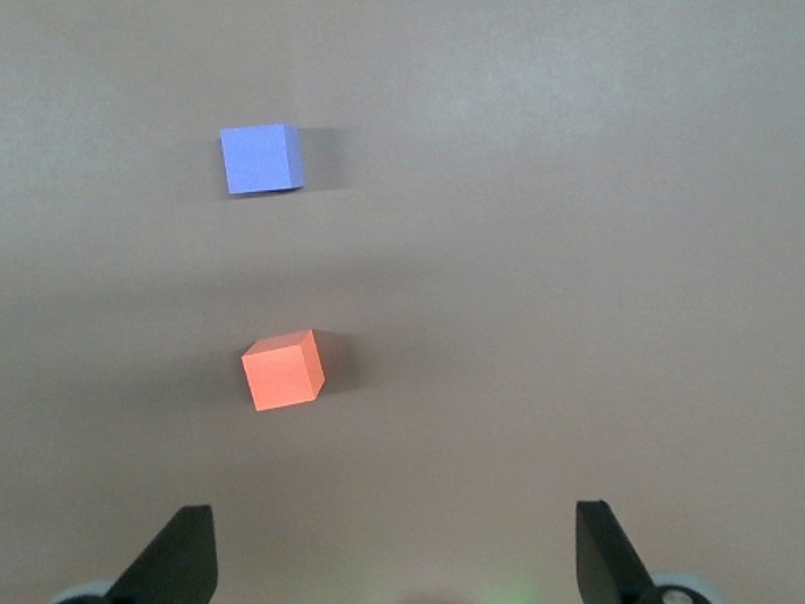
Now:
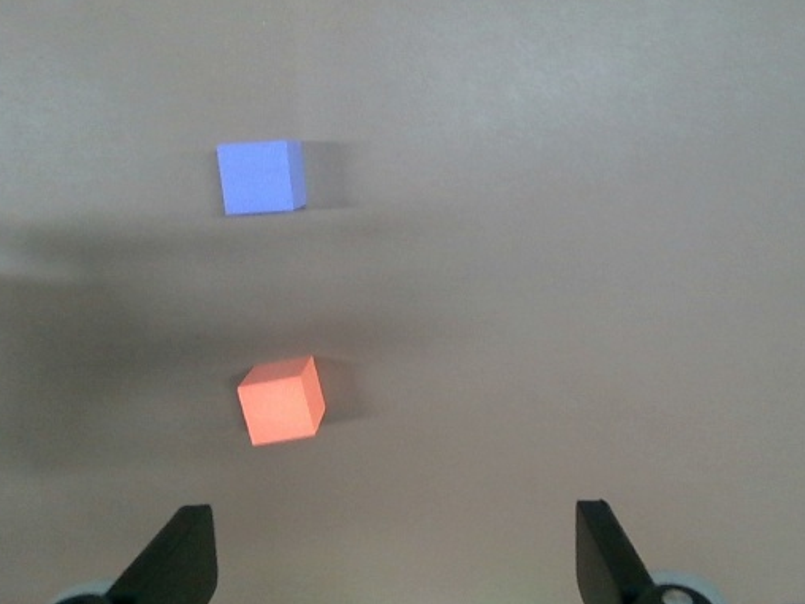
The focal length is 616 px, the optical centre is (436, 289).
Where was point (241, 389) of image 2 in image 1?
[245, 358]
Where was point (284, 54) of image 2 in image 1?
[281, 48]
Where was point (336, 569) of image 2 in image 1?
[338, 537]
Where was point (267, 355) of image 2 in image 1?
[269, 330]
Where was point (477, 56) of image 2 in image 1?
[458, 45]
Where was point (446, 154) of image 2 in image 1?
[431, 137]
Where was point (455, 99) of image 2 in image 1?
[438, 85]
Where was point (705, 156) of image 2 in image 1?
[672, 132]
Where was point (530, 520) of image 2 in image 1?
[521, 485]
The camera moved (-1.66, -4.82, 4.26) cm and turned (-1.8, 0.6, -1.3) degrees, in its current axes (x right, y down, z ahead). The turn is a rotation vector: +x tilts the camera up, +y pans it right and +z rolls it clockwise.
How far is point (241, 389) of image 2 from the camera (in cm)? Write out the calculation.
Match in image 1: (245, 358)
Lens distortion: small
Corrected for the turn = (245, 358) rotated by (1.8, -0.6, 1.3) degrees = (237, 334)
Disparity in y = 334 - 389 = -55 px
Pixels from centre = 334 - 289 = 45 px
Depth = (focal length * move down - pixels from centre * move ahead) / disparity = (616 * (-4.82) - 45 * 4.26) / (-55) = (-2969.12 - 191.7) / (-55) = -3160.82 / (-55) = 57.5 cm
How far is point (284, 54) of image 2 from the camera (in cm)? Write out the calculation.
Match in image 1: (281, 48)
Lens distortion: small
Corrected for the turn = (281, 48) rotated by (1.8, -0.6, 1.3) degrees = (278, 21)
Disparity in y = 21 - 54 = -33 px
Pixels from centre = 21 - 289 = -268 px
Depth = (focal length * move down - pixels from centre * move ahead) / disparity = (616 * (-4.82) - (-268) * 4.26) / (-33) = (-2969.12 - (-1141.68)) / (-33) = -1827.44 / (-33) = 55.4 cm
